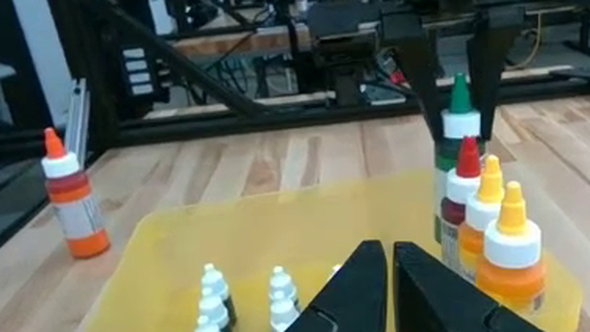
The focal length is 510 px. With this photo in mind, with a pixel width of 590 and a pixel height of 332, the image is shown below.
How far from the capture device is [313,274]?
405 mm

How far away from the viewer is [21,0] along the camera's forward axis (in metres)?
3.236

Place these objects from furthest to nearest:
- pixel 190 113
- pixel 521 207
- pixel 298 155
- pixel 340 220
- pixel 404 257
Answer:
pixel 190 113, pixel 298 155, pixel 340 220, pixel 521 207, pixel 404 257

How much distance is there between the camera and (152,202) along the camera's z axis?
1.913 feet

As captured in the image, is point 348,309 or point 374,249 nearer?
point 348,309

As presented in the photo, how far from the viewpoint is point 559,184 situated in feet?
1.562

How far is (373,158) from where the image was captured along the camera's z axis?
607mm

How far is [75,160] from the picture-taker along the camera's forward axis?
18.48 inches

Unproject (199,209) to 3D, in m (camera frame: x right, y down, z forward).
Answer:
(-0.071, 0.033, 0.392)

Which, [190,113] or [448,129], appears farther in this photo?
[190,113]

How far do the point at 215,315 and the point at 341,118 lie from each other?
0.479 meters

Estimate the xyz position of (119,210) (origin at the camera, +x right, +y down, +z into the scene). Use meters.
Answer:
(-0.190, 0.049, 0.578)

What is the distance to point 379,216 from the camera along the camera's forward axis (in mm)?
402

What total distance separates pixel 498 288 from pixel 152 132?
0.642 metres

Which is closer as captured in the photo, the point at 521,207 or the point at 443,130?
the point at 521,207

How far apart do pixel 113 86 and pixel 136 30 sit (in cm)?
10.1

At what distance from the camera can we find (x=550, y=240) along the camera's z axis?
39.2 centimetres

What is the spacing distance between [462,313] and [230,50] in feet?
5.790

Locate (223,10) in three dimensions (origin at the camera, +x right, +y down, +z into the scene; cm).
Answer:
(-27.8, -61.5, 207.8)

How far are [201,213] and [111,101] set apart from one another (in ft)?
1.485

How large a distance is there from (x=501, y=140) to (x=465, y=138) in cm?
34.0

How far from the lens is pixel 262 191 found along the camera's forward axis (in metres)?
0.566

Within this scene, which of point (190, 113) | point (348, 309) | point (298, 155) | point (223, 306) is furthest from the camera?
point (190, 113)
